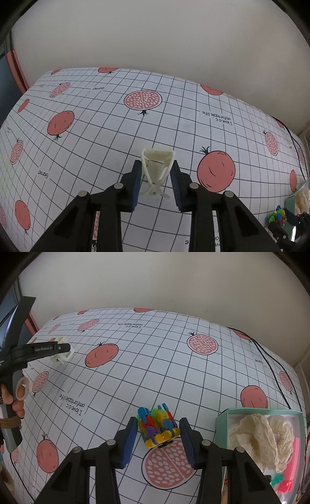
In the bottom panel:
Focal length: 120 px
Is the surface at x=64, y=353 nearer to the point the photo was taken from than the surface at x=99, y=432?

No.

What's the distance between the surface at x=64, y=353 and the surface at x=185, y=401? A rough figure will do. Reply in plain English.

About 253 mm.

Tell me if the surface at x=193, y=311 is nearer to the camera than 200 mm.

No.

